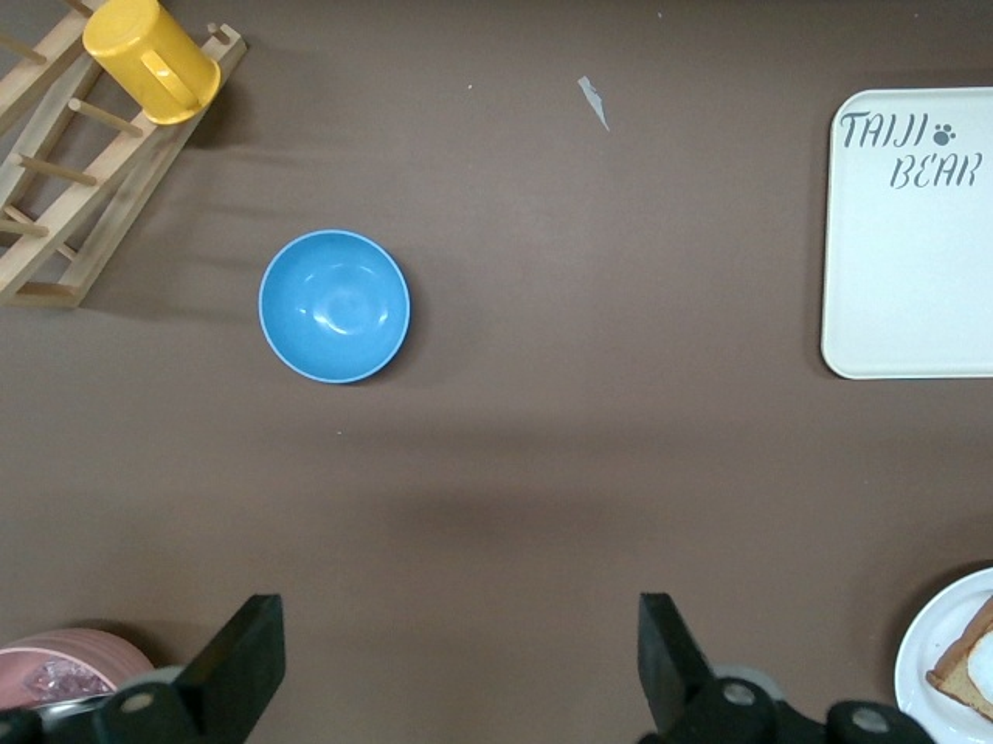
teleop here, will the blue bowl fit between the pads at 70 mm open? Reply YES or NO.
Answer:
NO
How far does the blue bowl lie from the point of view of this shot?
Answer:
569 mm
Estimate the true distance between the blue bowl at (332,295) and the round white plate at (919,651).
Answer:
673 mm
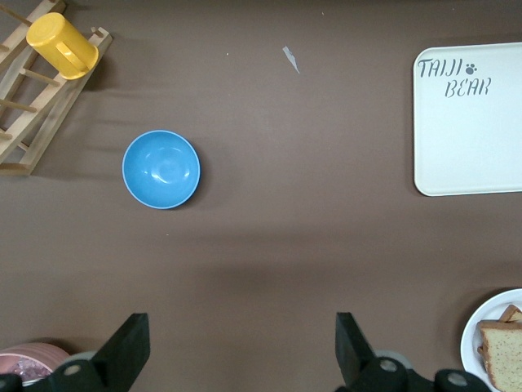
How far does the blue bowl lie from the point of view of this shot?
Answer:
580 mm
Estimate the true distance between the blue bowl at (160,167) and the round white plate at (492,309).
Answer:
682 mm
